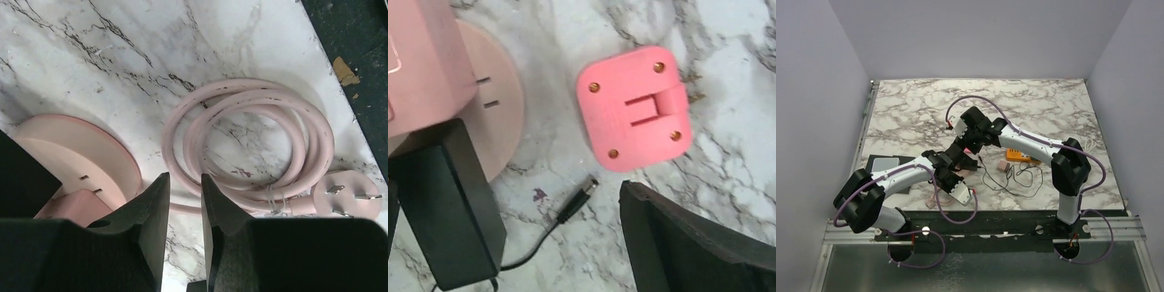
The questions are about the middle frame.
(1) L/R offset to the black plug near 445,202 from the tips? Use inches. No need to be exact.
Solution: About 1 inch to the left, I think.
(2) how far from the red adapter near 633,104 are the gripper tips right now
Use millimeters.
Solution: Something like 98 millimeters.
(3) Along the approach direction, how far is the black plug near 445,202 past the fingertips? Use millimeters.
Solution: 7 millimeters.
